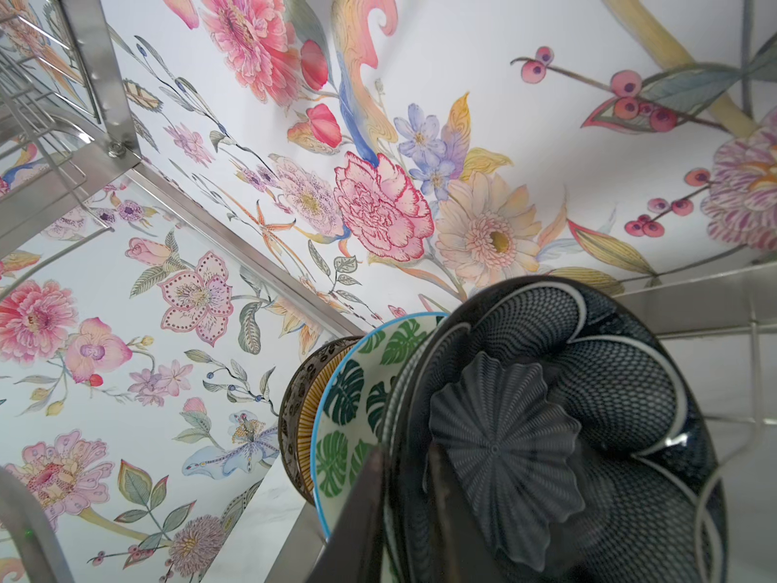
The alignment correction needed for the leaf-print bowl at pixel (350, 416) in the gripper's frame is 2.7 cm to the left and 4.0 cm down.
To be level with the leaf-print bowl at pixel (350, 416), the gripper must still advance 5.3 cm.
